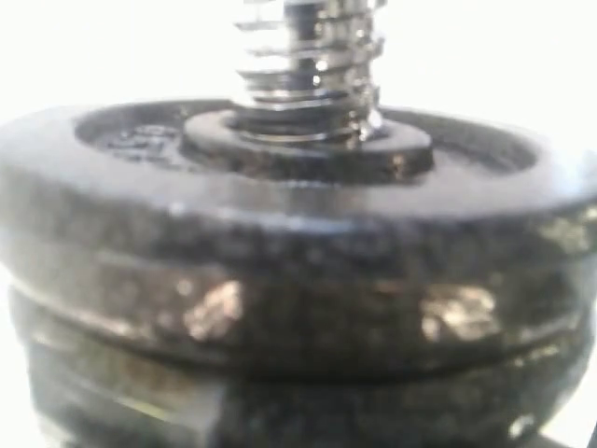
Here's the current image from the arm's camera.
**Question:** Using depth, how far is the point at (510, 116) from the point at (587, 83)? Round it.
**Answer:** That's roughly 6 cm.

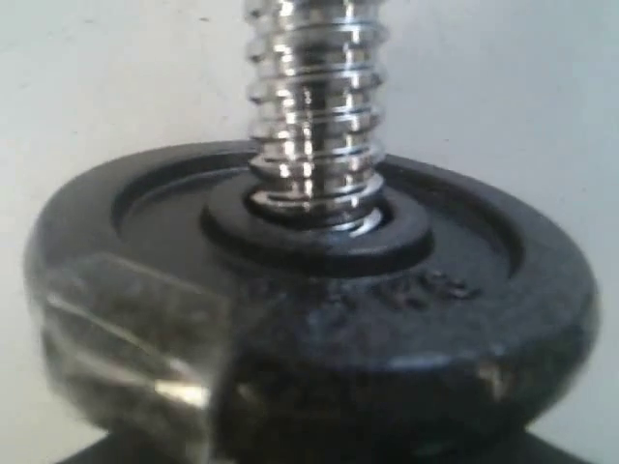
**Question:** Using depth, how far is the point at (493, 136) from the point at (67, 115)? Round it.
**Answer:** That's roughly 12 cm.

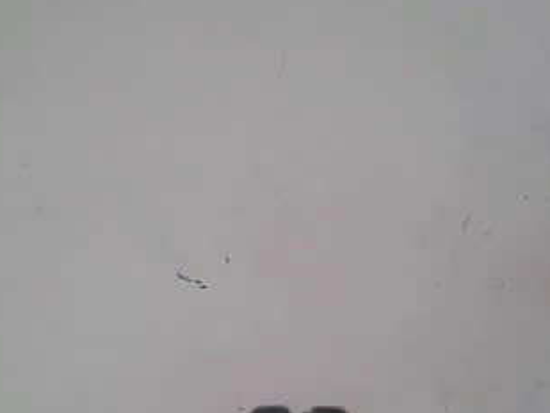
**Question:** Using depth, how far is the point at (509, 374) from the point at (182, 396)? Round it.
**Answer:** That's roughly 10 cm.

